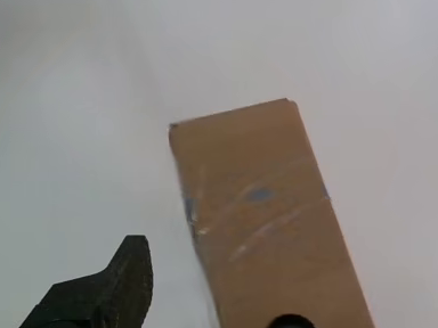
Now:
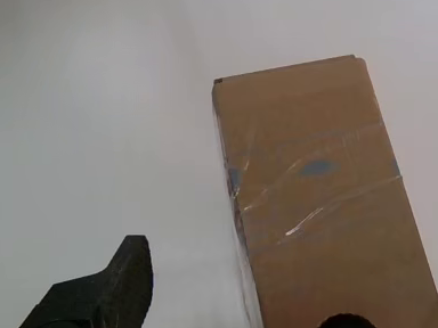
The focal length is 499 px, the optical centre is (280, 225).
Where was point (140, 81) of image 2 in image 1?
[102, 116]
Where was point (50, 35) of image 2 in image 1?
[12, 76]
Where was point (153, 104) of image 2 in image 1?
[115, 137]
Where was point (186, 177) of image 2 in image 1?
[150, 204]
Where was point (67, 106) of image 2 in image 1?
[32, 143]
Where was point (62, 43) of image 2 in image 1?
[24, 83]
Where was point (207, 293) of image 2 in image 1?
[175, 313]
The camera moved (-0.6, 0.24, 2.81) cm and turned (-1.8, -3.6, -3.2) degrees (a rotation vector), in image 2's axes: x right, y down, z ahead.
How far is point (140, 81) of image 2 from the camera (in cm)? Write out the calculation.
In image 1: (102, 116)
Lens distortion: small
With the camera's turn undone = (102, 116) rotated by (1.8, 3.6, 3.2) degrees = (142, 93)
Shift in y = 93 - 81 = 12 px
Pixels from centre = 93 - 225 = -132 px
Depth = (focal length * move down - pixels from centre * move ahead) / shift = (499 * 0.24 - (-132) * 2.81) / 12 = (119.76 - (-370.92)) / 12 = 490.68 / 12 = 40.9 cm
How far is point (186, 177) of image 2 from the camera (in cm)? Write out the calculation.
In image 1: (150, 204)
Lens distortion: small
With the camera's turn undone = (150, 204) rotated by (1.8, 3.6, 3.2) degrees = (185, 182)
Shift in y = 182 - 177 = 5 px, too small to triangulate
Depth ~ 38.2 cm
